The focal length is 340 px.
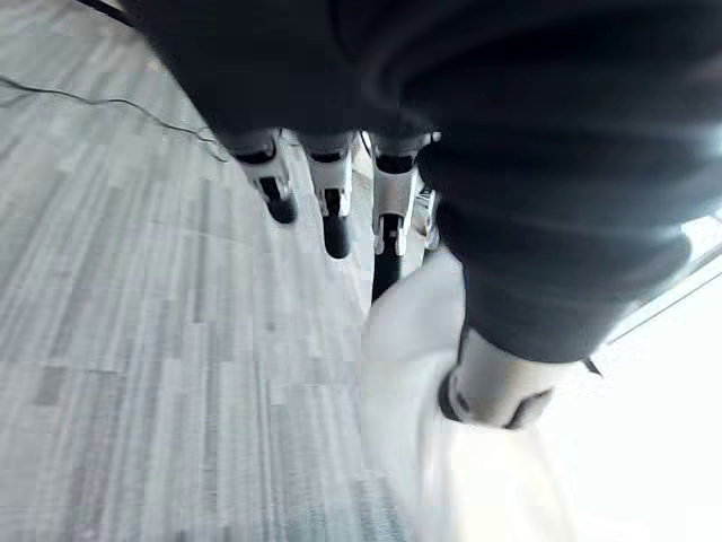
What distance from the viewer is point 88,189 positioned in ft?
2.519

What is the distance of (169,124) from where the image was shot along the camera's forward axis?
112.9cm

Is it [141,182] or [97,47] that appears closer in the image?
[141,182]

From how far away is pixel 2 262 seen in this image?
56.6 cm

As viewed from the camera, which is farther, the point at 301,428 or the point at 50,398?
the point at 301,428

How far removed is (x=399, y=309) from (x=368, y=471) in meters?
0.726

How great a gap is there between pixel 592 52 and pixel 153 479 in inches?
25.73

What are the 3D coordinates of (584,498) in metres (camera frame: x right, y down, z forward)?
(0.057, 0.057, 0.090)

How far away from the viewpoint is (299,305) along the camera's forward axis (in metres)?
0.921

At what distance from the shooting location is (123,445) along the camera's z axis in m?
0.502

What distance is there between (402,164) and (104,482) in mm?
596

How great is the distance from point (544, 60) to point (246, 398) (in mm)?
722

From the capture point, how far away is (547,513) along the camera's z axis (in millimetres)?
83

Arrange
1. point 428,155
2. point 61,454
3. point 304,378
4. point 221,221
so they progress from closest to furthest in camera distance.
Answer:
point 428,155 → point 61,454 → point 304,378 → point 221,221

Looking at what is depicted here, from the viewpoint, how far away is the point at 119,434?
0.509 meters

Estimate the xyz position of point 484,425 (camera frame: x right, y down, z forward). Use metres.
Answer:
(0.025, 0.031, 0.075)

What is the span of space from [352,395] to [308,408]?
5.09 inches

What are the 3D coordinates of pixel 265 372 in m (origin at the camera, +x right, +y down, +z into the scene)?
(-0.223, 0.191, 0.725)

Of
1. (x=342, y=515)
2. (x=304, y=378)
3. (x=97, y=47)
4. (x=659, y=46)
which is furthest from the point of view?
(x=97, y=47)

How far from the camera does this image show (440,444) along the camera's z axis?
8.3cm

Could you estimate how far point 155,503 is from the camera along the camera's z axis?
48.1cm

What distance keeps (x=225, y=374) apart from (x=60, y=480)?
0.270 meters

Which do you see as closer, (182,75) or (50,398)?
(182,75)
